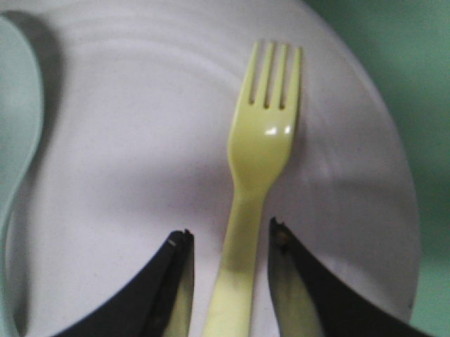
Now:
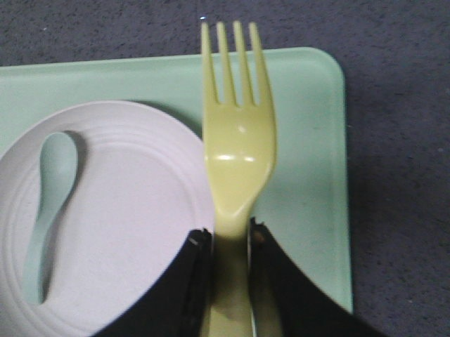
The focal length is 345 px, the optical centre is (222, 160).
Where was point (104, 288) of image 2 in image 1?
hidden
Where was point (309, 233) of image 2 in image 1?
out of view
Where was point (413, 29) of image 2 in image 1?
out of view
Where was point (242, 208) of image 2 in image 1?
moved
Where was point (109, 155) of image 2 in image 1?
[110, 69]
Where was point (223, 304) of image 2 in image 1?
moved
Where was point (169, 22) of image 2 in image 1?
out of view
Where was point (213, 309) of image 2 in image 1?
moved
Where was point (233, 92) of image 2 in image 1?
moved
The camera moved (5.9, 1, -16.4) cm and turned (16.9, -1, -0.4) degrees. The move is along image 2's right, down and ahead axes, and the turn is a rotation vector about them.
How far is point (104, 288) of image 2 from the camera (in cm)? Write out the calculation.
Match in image 1: hidden, so can't triangulate
Depth by eye ≈ 30.1 cm
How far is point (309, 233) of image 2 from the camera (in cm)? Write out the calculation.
Match in image 1: out of view, so can't triangulate
Depth by eye ≈ 28.8 cm
